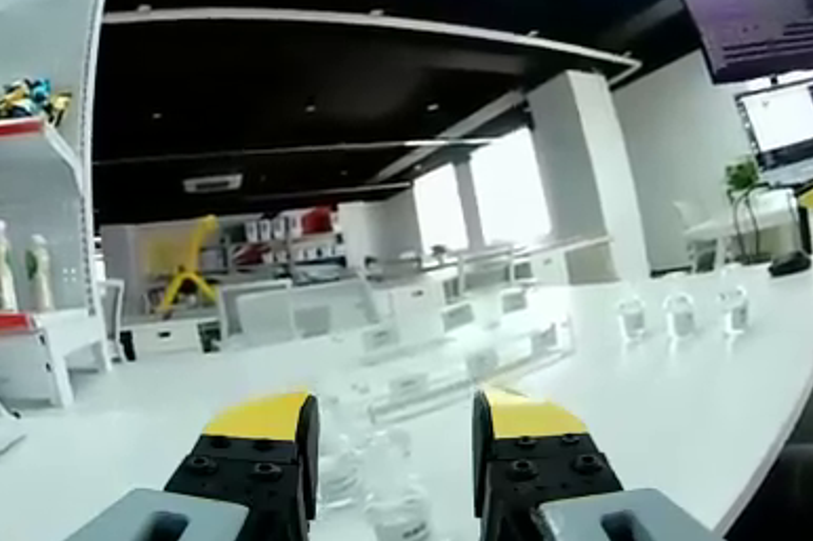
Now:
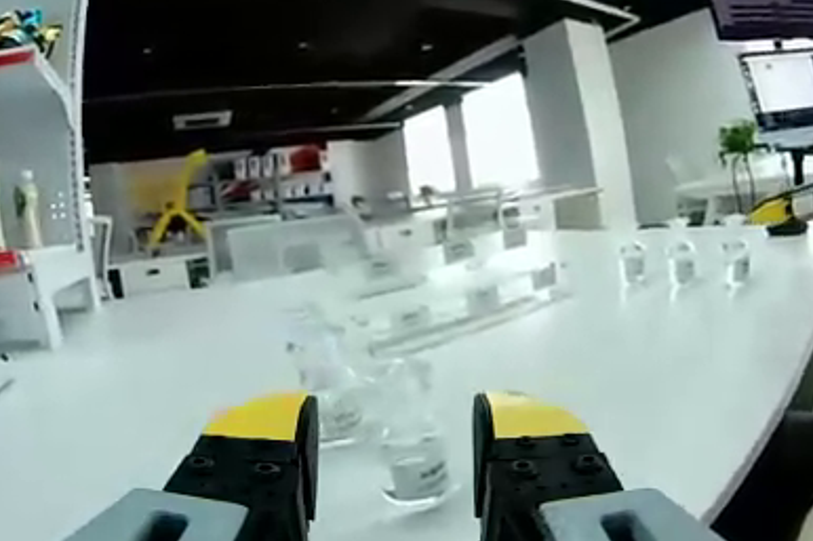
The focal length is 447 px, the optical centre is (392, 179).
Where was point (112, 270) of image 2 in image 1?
[124, 332]
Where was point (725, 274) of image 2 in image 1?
[724, 323]
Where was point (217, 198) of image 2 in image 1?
[230, 261]
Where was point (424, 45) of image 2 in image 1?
[430, 104]
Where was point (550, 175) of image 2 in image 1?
[562, 227]
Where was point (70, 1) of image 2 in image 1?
[79, 63]
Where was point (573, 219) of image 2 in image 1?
[586, 271]
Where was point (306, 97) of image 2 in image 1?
[315, 160]
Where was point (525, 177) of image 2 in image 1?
[537, 231]
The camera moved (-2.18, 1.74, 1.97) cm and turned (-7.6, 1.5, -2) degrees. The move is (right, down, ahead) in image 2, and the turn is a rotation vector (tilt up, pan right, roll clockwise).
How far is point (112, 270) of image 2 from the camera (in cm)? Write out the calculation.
Same point in image 1: (124, 332)
Lens distortion: too large to triangulate
Estimated depth ≈ 209.4 cm
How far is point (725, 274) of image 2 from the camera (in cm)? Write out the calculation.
Same point in image 1: (724, 323)
Lens distortion: too large to triangulate
Estimated depth ≈ 51.1 cm
